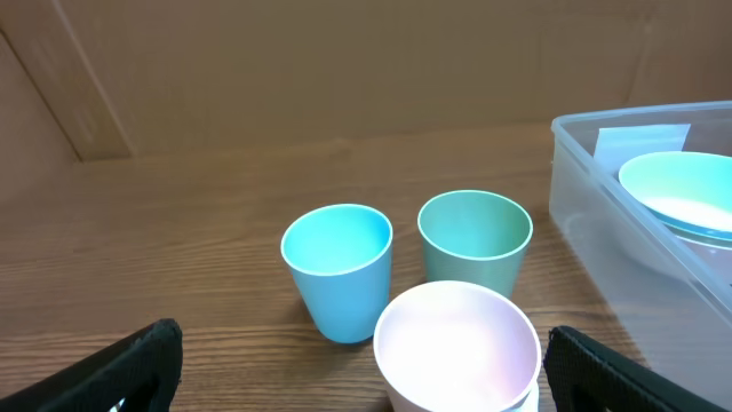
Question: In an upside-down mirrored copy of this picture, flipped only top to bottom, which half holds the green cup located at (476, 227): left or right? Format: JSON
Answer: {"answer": "right"}

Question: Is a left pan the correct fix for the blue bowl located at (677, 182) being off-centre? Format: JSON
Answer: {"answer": "no"}

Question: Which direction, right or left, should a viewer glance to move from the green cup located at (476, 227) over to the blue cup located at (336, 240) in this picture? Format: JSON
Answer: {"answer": "left"}

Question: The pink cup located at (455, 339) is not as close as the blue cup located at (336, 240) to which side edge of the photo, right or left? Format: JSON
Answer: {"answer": "left"}

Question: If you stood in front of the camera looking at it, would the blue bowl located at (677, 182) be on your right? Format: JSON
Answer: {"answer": "no"}

